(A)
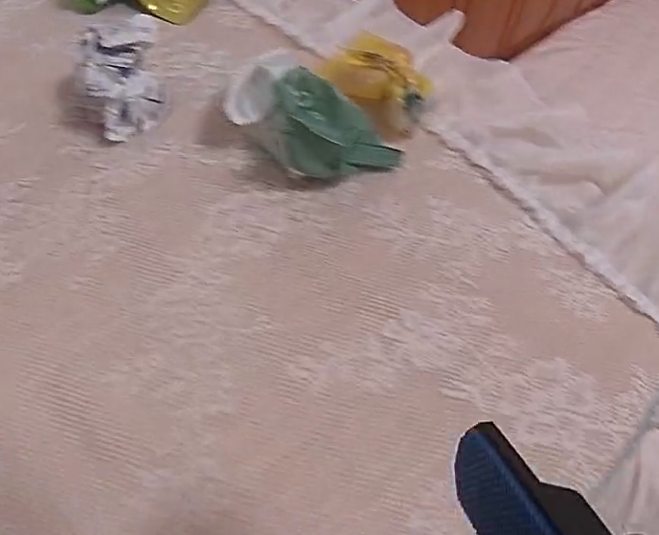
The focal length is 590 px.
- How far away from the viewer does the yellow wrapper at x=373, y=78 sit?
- Roughly 12.7 inches.
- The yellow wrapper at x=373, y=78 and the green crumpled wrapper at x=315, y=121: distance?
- Roughly 2.4 inches.
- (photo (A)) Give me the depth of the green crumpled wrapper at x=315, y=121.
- Roughly 11.3 inches.
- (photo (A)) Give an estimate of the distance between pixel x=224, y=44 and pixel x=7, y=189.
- Roughly 7.0 inches.
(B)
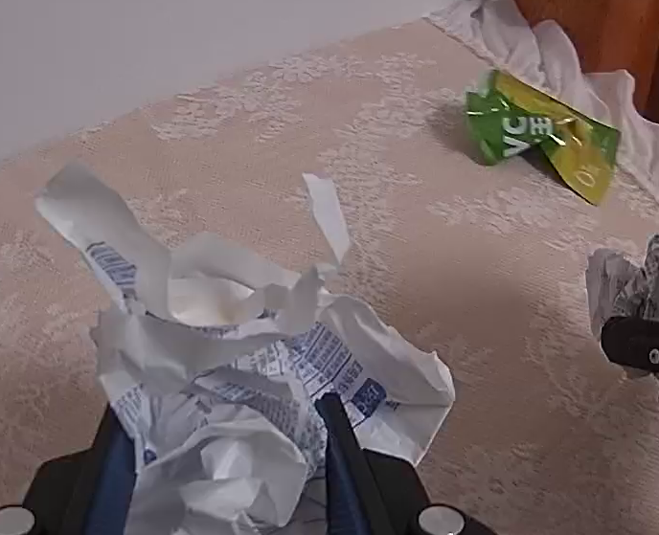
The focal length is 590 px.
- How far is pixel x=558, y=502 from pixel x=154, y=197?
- Roughly 9.7 inches.
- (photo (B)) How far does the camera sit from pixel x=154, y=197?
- Roughly 11.7 inches.
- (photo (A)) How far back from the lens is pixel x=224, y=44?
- Roughly 14.9 inches.
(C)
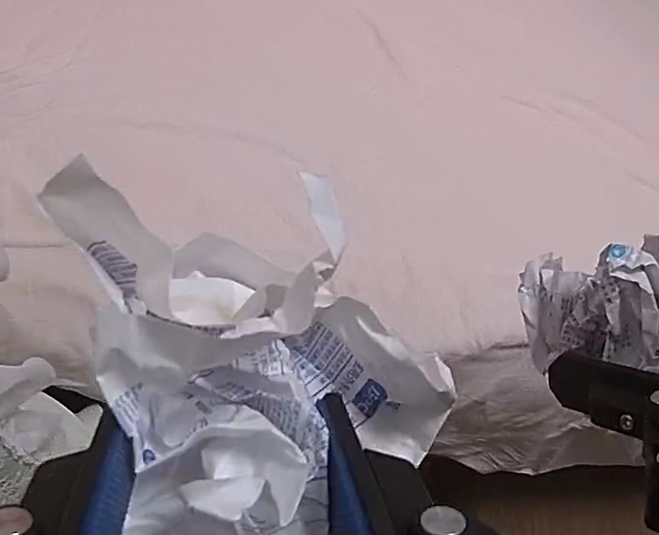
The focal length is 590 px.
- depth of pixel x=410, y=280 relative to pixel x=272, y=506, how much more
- Roughly 20.0 inches.
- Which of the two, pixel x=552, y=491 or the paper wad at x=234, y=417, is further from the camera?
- Pixel x=552, y=491.
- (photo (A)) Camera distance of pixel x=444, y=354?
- Roughly 10.1 inches.
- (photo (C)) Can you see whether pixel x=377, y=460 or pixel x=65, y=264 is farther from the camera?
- Pixel x=65, y=264.
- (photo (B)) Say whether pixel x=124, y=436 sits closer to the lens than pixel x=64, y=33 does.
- Yes.
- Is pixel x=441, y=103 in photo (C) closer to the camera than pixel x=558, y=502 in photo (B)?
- No.
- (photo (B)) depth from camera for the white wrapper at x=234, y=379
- Roughly 4.3 inches.
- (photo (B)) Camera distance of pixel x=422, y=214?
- Roughly 12.4 inches.
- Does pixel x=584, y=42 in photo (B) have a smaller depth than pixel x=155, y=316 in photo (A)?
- No.
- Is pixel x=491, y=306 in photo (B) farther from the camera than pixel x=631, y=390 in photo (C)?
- Yes.
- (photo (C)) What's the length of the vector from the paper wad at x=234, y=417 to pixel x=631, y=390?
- Roughly 4.5 inches.
